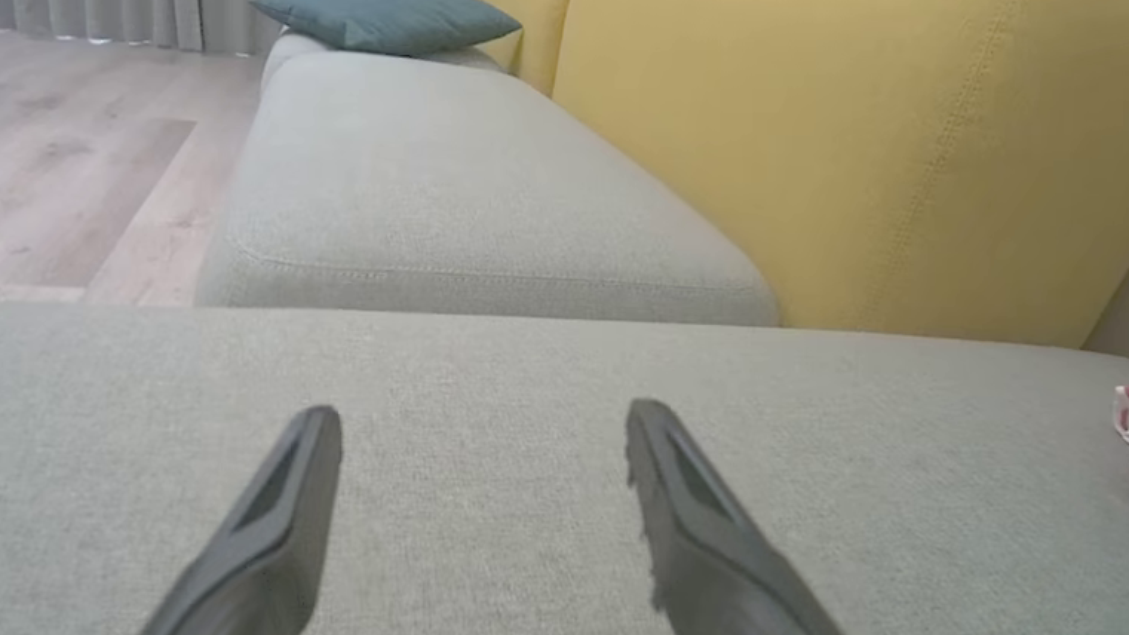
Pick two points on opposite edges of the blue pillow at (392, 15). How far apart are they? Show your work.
True size ≈ 56.7 cm
Endpoints: (269, 15), (508, 15)
Size in the image = 508 − 269 = 239 px
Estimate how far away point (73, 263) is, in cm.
127.3
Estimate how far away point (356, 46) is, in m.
1.537
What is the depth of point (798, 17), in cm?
77.8
